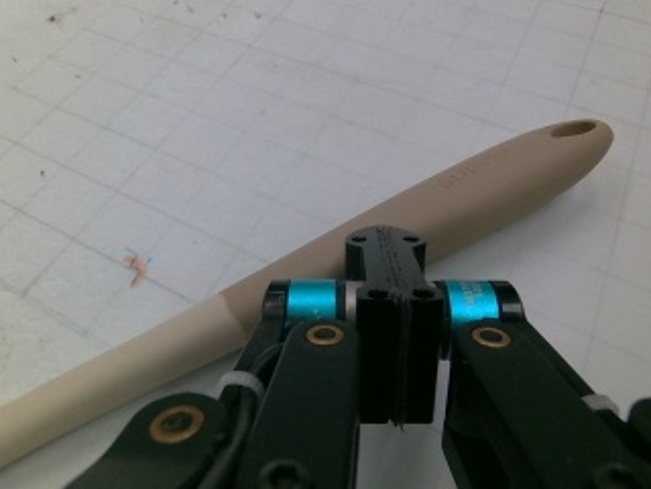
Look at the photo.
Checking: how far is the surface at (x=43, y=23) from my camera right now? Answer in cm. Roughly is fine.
19 centimeters

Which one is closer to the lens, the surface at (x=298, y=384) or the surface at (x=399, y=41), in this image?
the surface at (x=298, y=384)

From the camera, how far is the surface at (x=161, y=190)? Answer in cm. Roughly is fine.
14 centimeters

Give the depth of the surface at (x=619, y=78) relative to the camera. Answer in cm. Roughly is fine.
16 centimeters

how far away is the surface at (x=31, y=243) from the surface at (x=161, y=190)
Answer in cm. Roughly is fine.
4 centimeters

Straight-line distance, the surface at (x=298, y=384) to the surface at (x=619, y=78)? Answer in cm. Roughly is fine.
17 centimeters

